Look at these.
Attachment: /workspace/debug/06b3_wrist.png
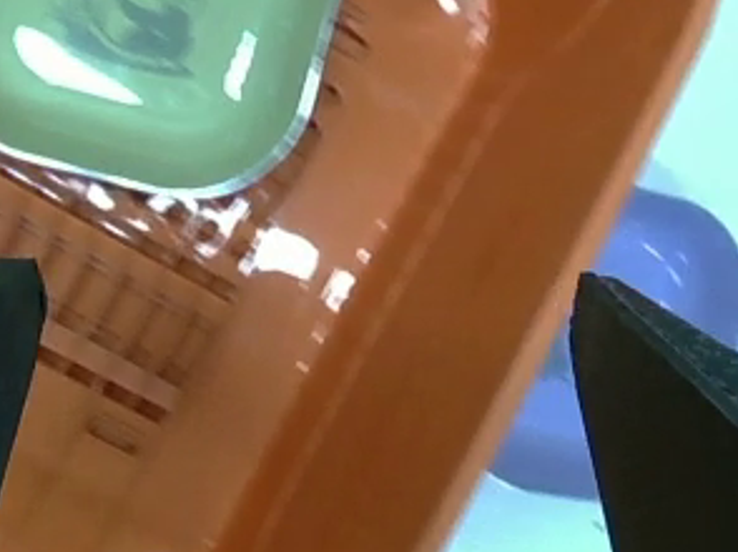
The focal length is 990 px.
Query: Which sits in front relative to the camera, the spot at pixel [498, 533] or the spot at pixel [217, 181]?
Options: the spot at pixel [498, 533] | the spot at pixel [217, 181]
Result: the spot at pixel [217, 181]
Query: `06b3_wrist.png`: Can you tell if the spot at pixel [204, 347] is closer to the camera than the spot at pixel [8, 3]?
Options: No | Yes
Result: No
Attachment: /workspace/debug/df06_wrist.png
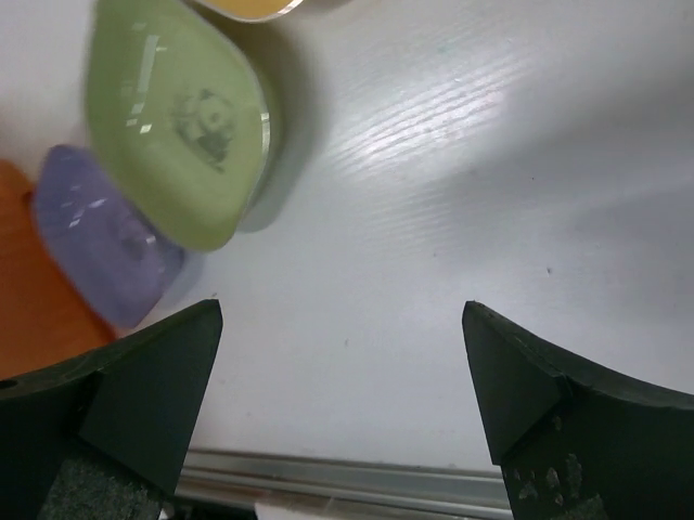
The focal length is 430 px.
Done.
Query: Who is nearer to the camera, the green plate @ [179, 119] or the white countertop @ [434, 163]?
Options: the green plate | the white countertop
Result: the white countertop
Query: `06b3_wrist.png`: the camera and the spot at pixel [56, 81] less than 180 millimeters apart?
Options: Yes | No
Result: No
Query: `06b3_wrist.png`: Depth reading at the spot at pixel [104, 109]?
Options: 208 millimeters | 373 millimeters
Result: 373 millimeters
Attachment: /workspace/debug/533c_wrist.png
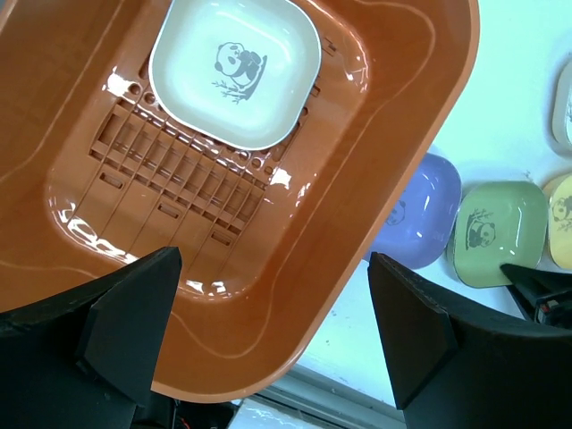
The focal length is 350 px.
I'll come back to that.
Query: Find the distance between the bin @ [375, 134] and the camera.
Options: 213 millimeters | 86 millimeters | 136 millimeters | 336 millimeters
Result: 336 millimeters
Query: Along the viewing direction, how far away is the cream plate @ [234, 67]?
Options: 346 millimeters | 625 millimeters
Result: 346 millimeters
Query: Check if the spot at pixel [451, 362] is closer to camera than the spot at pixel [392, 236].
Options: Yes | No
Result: Yes
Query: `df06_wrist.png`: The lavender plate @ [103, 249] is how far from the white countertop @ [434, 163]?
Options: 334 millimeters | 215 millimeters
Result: 334 millimeters
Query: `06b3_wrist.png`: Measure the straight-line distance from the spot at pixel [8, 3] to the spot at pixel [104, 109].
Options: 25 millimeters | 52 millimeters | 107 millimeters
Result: 52 millimeters
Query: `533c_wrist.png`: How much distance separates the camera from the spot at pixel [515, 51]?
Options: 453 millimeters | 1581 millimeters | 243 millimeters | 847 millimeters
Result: 453 millimeters
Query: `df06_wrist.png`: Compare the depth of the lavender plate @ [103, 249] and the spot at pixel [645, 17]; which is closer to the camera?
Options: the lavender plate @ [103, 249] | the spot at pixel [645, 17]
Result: the spot at pixel [645, 17]
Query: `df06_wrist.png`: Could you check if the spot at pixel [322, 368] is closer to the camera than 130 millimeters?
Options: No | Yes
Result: No
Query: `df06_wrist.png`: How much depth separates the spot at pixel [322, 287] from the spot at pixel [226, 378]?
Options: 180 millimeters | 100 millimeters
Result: 100 millimeters
